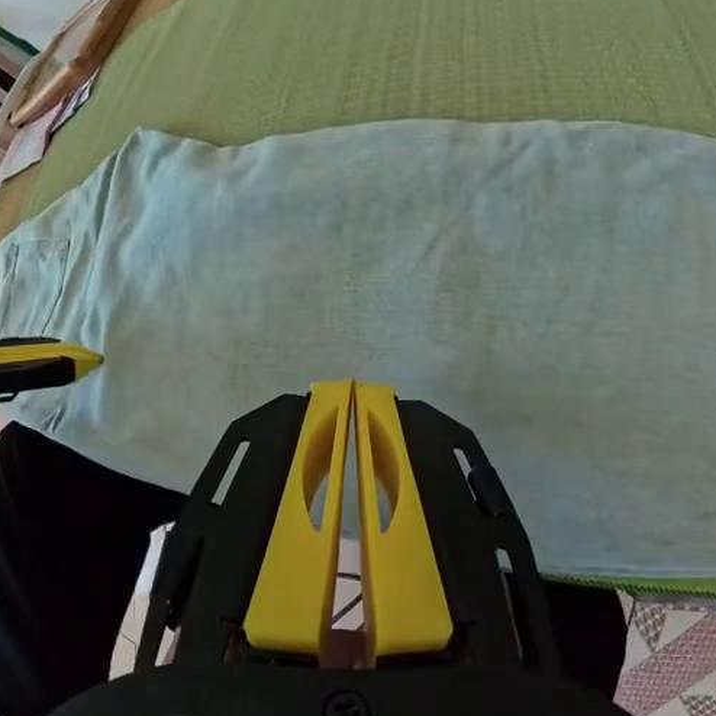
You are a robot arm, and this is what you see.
Please report the distance between the lens and point (610, 516).
(A) 0.102 m (B) 0.183 m
B

is point (247, 599) nearer to camera compared to point (77, 416)
(A) Yes (B) No
A

What is the depth value of point (521, 319)?
(A) 0.228 m (B) 0.130 m
A

